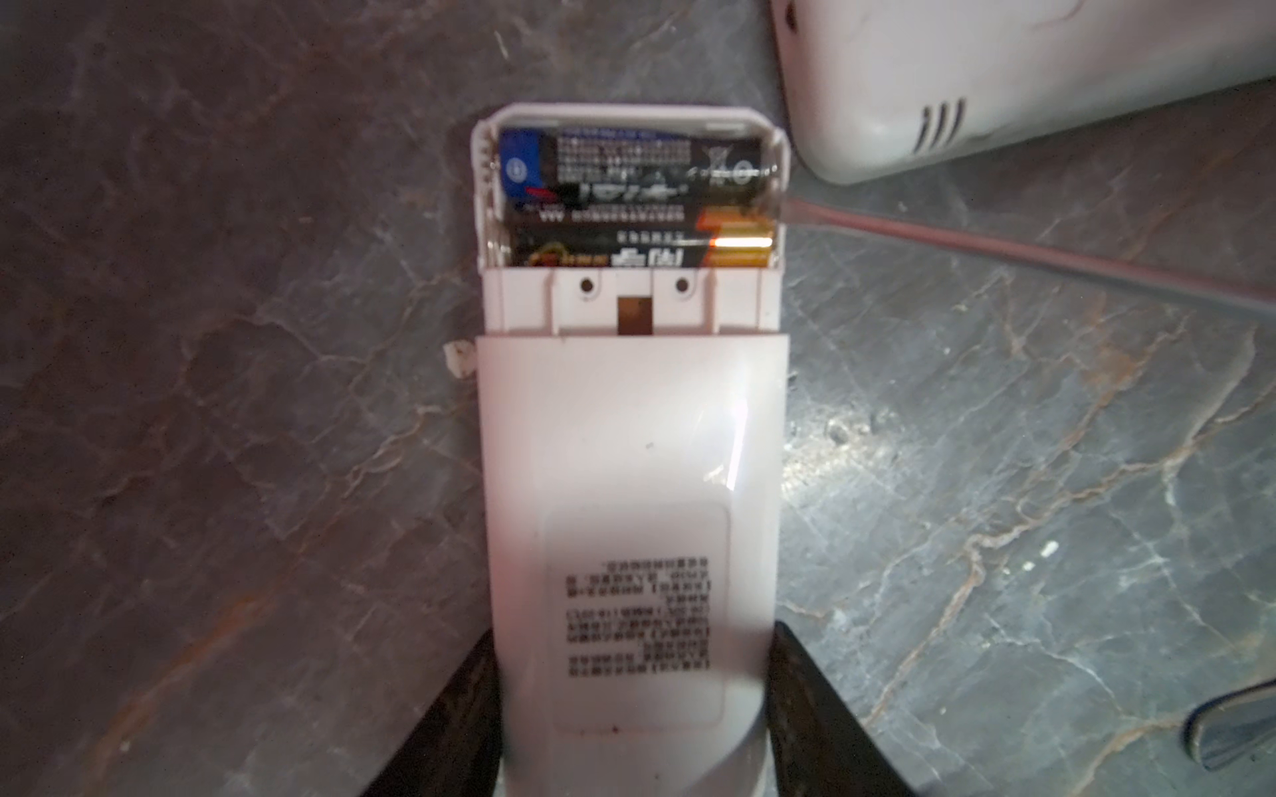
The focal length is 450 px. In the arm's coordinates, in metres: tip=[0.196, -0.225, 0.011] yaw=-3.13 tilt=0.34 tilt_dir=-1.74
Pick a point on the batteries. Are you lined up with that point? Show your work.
Batteries: pixel (635, 199)
Going straight down, the gripper lands at: (629, 655)
Error right in the picture: about 0.001 m
Error up in the picture: about 0.083 m
Picture right, in the arm's axes = (cos(yaw), sin(yaw)) = (cos(-3.13), sin(-3.13)) = (-1.000, -0.012)
Picture up, in the arm's axes = (-sin(yaw), cos(yaw)) = (0.012, -1.000)
Move = error right * picture right + error up * picture up = 0.001 * (-1.000, -0.012) + 0.083 * (0.012, -1.000) = (0.000, -0.083) m
New position = tip + move = (0.196, -0.225) + (0.000, -0.083) = (0.196, -0.308) m
Distance to move = sqrt(0.000^2 + (-0.083)^2) = 0.083 m
Lined up (within 0.02 m)? 0.083 >= 0.02, so no
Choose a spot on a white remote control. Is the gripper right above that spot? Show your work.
White remote control: pixel (633, 483)
Going straight down, the gripper lands at: (629, 655)
Error right in the picture: about -0.001 m
Error up in the picture: about 0.039 m
Picture right, in the arm's axes = (cos(yaw), sin(yaw)) = (cos(-3.13), sin(-3.13)) = (-1.000, -0.012)
Picture up, in the arm's axes = (-sin(yaw), cos(yaw)) = (0.012, -1.000)
Move = error right * picture right + error up * picture up = -0.001 * (-1.000, -0.012) + 0.039 * (0.012, -1.000) = (0.001, -0.039) m
New position = tip + move = (0.196, -0.225) + (0.001, -0.039) = (0.197, -0.264) m
Distance to move = sqrt(0.001^2 + (-0.039)^2) = 0.039 m
Lined up (within 0.02 m)? 0.039 >= 0.02, so no
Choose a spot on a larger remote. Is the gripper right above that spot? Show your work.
Larger remote: pixel (966, 76)
Going straight down, the gripper lands at: (629, 655)
Error right in the picture: about 0.053 m
Error up in the picture: about 0.100 m
Picture right, in the arm's axes = (cos(yaw), sin(yaw)) = (cos(-3.13), sin(-3.13)) = (-1.000, -0.012)
Picture up, in the arm's axes = (-sin(yaw), cos(yaw)) = (0.012, -1.000)
Move = error right * picture right + error up * picture up = 0.053 * (-1.000, -0.012) + 0.100 * (0.012, -1.000) = (-0.052, -0.101) m
New position = tip + move = (0.196, -0.225) + (-0.052, -0.101) = (0.144, -0.326) m
Distance to move = sqrt((-0.052)^2 + (-0.101)^2) = 0.114 m
Lined up (within 0.02 m)? 0.114 >= 0.02, so no
